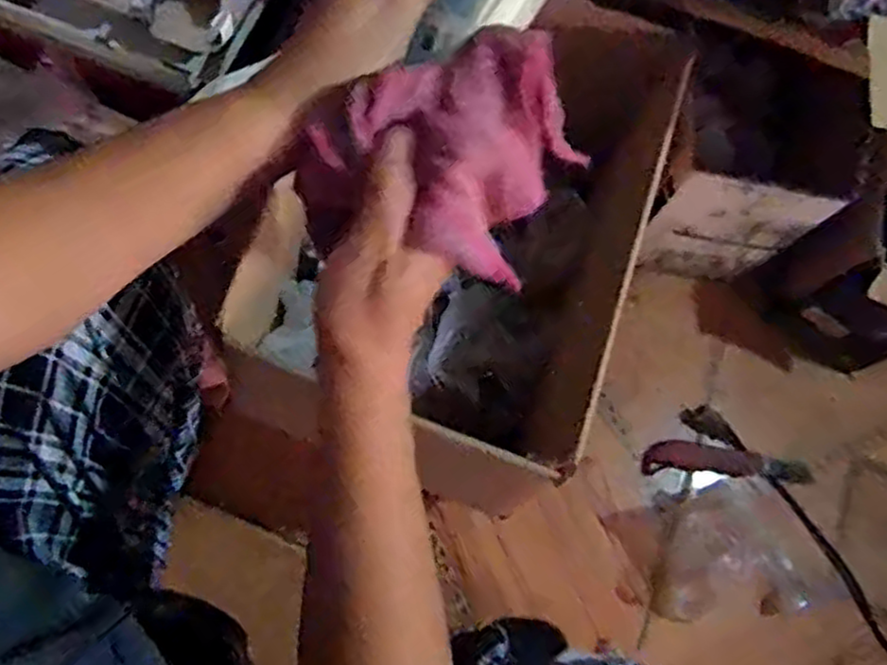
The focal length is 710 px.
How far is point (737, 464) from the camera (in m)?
0.763
